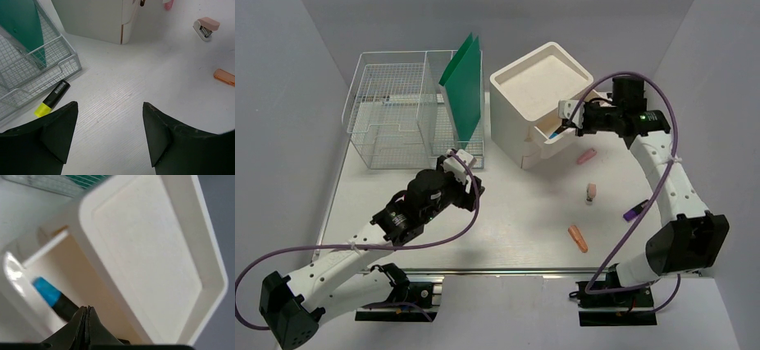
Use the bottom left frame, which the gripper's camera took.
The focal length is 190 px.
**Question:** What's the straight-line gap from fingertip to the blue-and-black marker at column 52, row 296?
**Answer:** approximately 0.099 metres

